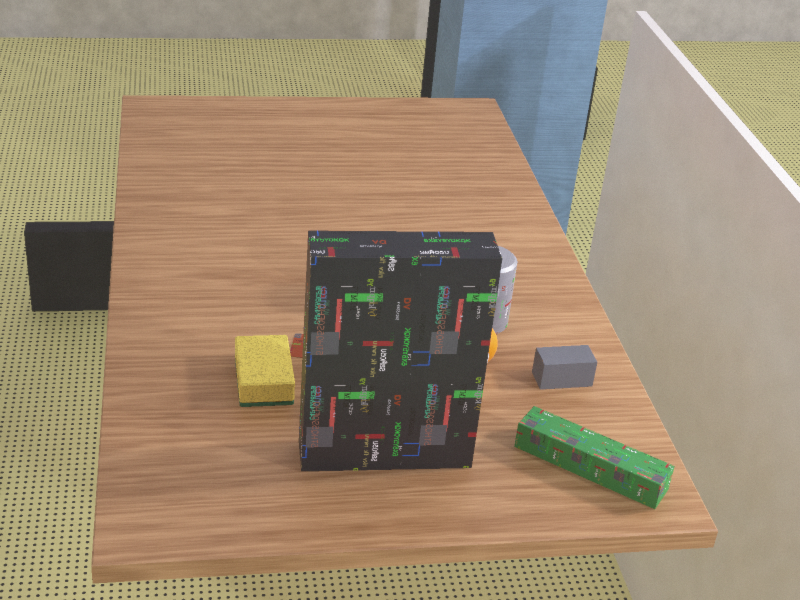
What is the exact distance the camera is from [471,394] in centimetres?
143.2

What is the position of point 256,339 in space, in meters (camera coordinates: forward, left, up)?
(1.620, 0.188, -0.052)

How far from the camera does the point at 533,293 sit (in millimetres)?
1835

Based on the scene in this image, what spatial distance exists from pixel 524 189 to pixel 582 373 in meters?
0.55

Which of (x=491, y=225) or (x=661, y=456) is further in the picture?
(x=491, y=225)

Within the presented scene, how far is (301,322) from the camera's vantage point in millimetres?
1725

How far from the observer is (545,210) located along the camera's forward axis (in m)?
2.05

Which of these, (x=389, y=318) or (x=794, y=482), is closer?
(x=389, y=318)

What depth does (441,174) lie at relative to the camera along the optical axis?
2.13 metres

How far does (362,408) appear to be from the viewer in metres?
1.42

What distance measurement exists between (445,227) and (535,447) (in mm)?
555

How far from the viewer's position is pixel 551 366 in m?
1.62

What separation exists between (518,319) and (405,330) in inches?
17.17

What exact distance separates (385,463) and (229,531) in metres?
0.21

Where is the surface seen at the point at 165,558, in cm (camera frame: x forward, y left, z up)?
(133.4, 25.2, -27.8)

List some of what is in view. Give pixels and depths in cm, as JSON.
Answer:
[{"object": "sponge", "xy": [264, 371], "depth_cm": 156.4}]

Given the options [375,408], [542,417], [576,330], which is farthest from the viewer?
[576,330]

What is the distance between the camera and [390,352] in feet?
4.54
